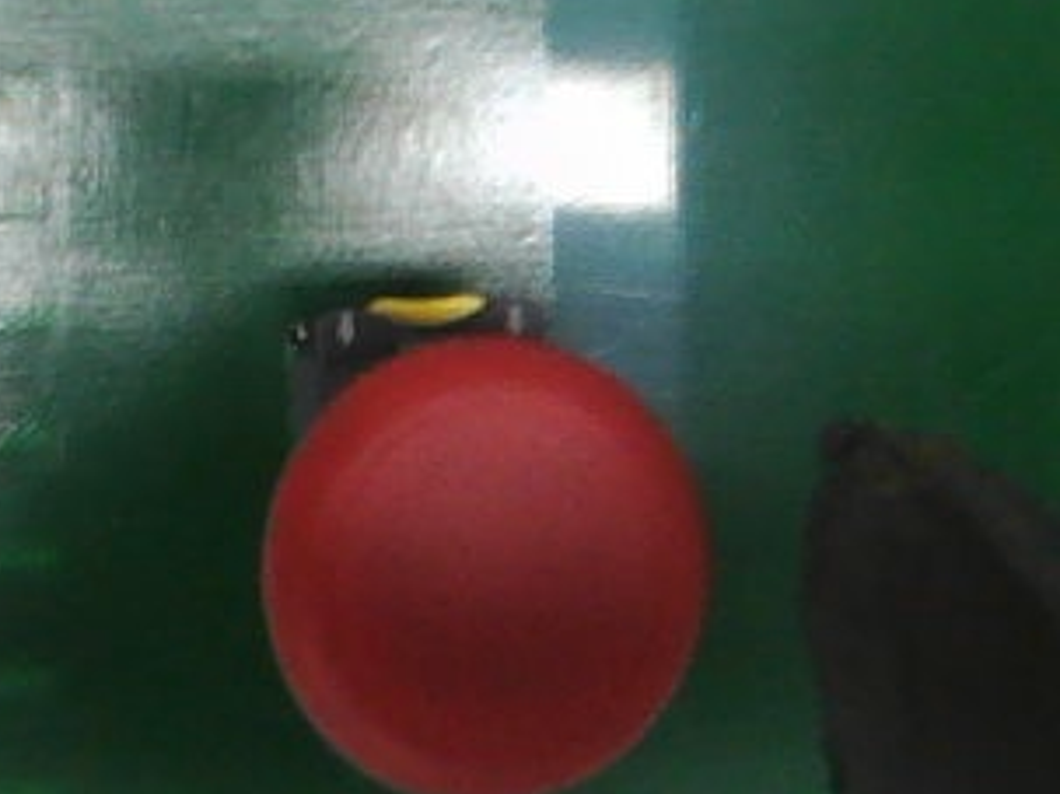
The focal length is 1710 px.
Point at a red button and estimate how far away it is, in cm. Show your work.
Pixel: (488, 543)
Endpoints: (264, 570), (708, 570)
Span in the image = 708 - 264 = 444 px
True span ≈ 4.3 cm
Depth = focal length · true span / span in the image = 1710 · 4.3 / 444 = 16.6 cm
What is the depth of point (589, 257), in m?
0.222
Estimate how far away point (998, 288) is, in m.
0.224
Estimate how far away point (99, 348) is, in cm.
21.9
